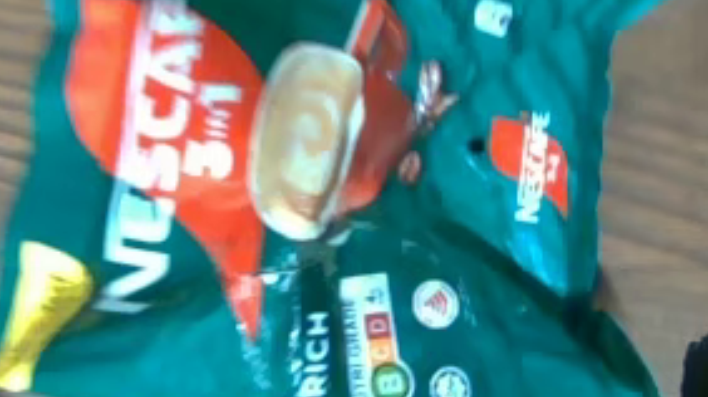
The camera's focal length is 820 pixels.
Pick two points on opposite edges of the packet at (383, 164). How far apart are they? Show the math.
True size ≈ 21.1 cm
Endpoints: (33, 120), (596, 192)
Size in the image = √((596 − 33)² + (192 − 120)²) = 568 px
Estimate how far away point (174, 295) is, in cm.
25.2
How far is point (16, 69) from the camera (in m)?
0.332
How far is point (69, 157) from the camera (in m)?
0.303
